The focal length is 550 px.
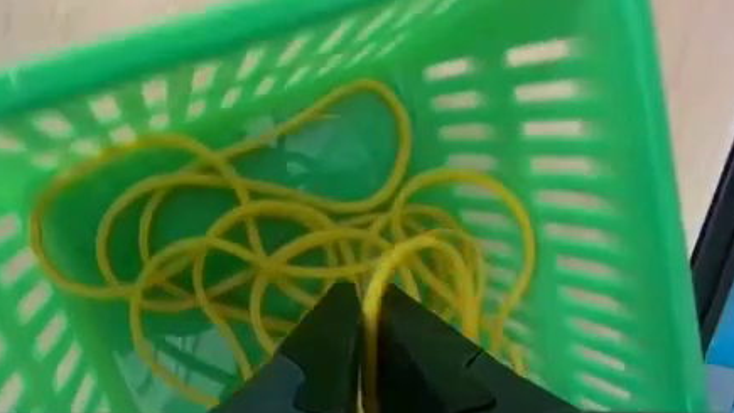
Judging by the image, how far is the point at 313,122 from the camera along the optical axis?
0.402 ft

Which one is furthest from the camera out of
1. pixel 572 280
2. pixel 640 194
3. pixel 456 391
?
pixel 572 280

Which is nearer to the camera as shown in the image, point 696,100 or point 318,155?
point 318,155

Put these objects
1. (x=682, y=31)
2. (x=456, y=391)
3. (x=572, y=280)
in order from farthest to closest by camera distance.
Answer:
1. (x=682, y=31)
2. (x=572, y=280)
3. (x=456, y=391)

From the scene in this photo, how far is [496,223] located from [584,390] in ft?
0.135

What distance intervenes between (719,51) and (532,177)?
100mm

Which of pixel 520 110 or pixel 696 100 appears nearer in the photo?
pixel 520 110

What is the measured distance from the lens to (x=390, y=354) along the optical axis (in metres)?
0.083

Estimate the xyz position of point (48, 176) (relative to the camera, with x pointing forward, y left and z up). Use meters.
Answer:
(0.098, 0.060, 0.006)

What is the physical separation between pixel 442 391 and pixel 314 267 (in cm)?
6.3

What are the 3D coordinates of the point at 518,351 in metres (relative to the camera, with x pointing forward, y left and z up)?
(0.136, -0.037, -0.035)

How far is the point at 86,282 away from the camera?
10.7 cm

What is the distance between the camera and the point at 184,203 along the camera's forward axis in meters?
0.113

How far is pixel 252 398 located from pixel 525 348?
0.091 meters

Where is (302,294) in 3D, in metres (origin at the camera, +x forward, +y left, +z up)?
(0.124, 0.015, -0.020)

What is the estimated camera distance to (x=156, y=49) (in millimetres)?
59

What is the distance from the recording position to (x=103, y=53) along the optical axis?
0.057m

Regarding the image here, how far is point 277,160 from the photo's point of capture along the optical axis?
12.1 cm

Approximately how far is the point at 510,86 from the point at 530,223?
0.095ft

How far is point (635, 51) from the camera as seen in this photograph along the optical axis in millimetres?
85

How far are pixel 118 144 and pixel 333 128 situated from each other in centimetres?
4.7

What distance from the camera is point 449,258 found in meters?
0.129

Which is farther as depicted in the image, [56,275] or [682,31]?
[682,31]
